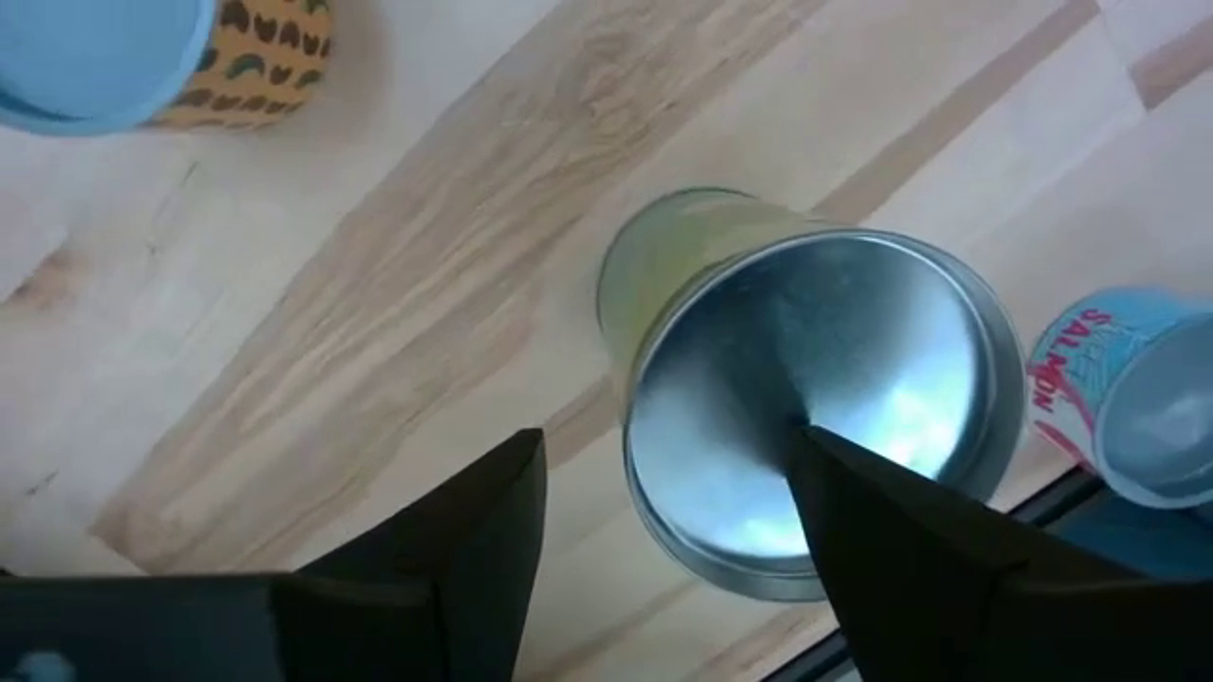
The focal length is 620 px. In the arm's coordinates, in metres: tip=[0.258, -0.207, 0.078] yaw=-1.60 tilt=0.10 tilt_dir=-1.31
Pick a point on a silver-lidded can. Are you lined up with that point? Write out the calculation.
Silver-lidded can: at (815, 410)
Going straight down, the gripper lands at: (665, 445)
Gap right in the image ≈ 0.028 m
Gap up in the image ≈ 0.006 m
Image right, in the arm's axes = (cos(yaw), sin(yaw)) = (cos(-1.60), sin(-1.60)) = (-0.029, -1.000)
Image up, in the arm's axes = (-sin(yaw), cos(yaw)) = (1.000, -0.029)
Move = gap right × image right + gap up × image up = 0.028 × (-0.029, -1.000) + 0.006 × (1.000, -0.029) = (0.005, -0.028) m
New position = tip + move = (0.258, -0.207) + (0.005, -0.028) = (0.263, -0.235) m
Distance to move = √(0.005² + (-0.028)²) = 0.028 m
Lined up (within 0.02 m)? 0.028 ≥ 0.02, so no
